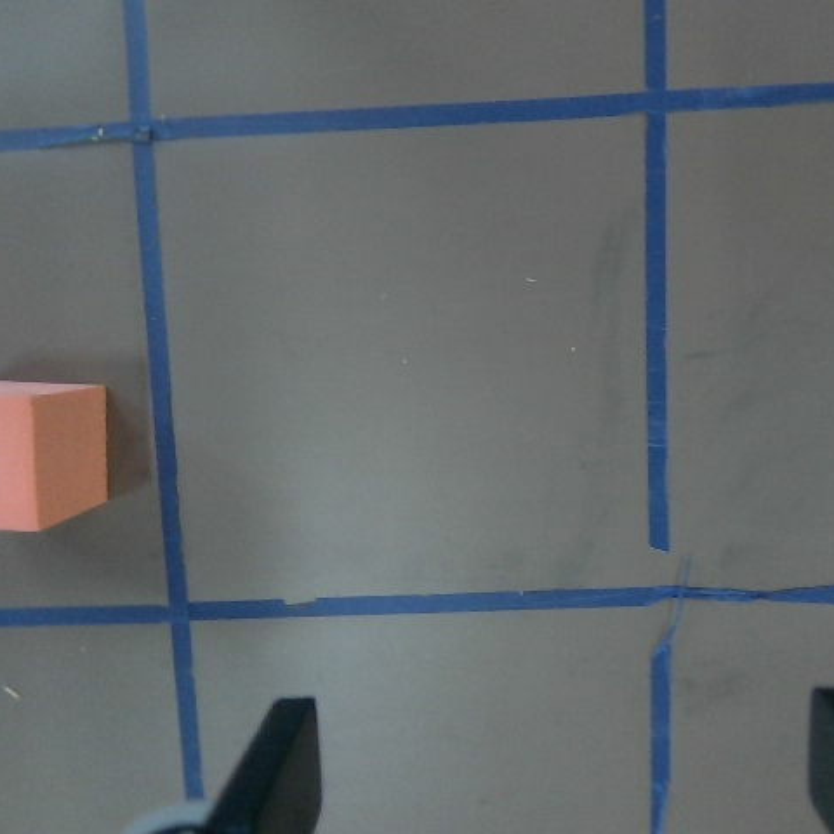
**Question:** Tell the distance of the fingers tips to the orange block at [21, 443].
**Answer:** 0.28 meters

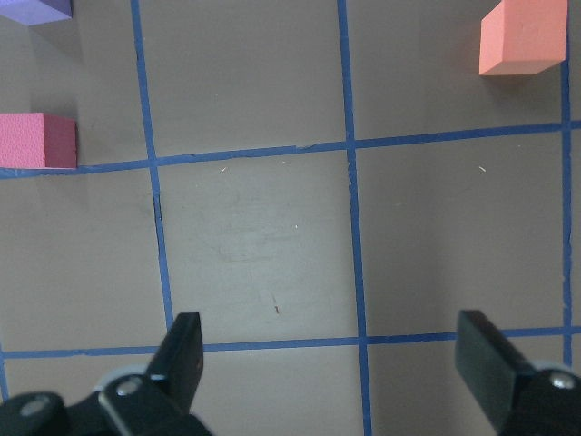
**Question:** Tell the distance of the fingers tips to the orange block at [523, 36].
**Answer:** 0.39 meters

